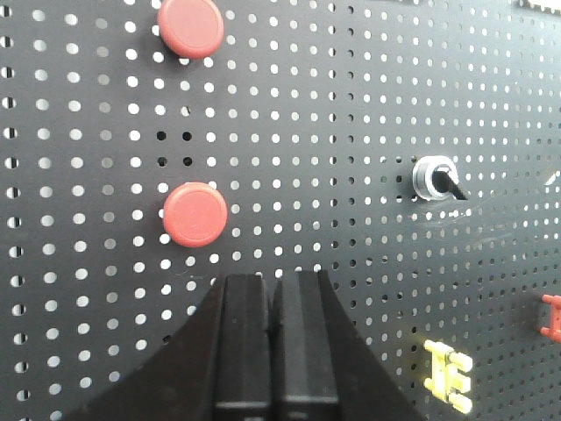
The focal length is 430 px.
### For a two-finger grasp, how wide is the red button near column 195, row 210? No need to be exact.
4 centimetres

### For the red button near column 195, row 210 and the pegboard, whose distance to the camera is larger?
1. the red button
2. the pegboard
2

